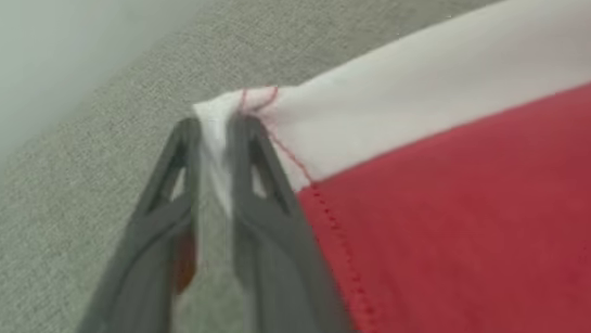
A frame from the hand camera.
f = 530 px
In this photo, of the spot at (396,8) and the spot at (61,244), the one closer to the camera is the spot at (61,244).
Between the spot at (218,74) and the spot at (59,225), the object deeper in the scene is the spot at (218,74).
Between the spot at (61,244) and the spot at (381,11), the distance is five inches.
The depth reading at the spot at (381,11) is seven inches.
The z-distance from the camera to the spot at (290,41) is eight inches.
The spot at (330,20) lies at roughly eight inches from the camera.
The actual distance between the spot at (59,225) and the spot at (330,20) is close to five inches.
